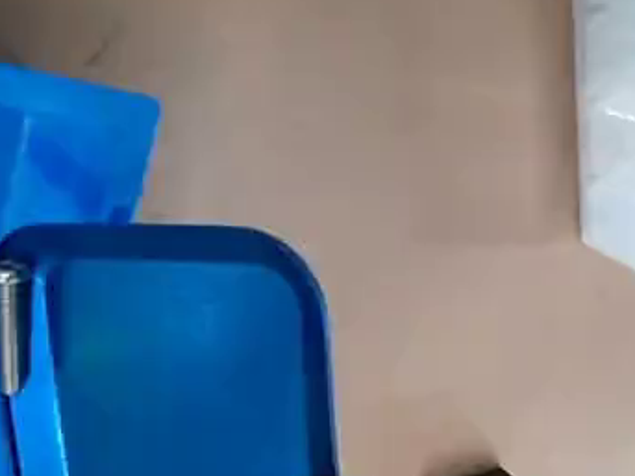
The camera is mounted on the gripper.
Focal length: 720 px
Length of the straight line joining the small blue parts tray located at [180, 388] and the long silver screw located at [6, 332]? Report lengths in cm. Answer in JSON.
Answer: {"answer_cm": 4.1}
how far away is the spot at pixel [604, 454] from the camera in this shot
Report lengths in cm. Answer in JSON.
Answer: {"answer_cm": 65.6}
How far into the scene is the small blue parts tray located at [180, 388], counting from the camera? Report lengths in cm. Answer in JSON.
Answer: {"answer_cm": 17.0}
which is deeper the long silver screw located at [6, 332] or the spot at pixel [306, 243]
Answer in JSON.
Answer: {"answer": "spot at pixel [306, 243]"}
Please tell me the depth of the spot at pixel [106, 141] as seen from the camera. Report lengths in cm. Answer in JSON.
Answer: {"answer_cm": 21.1}
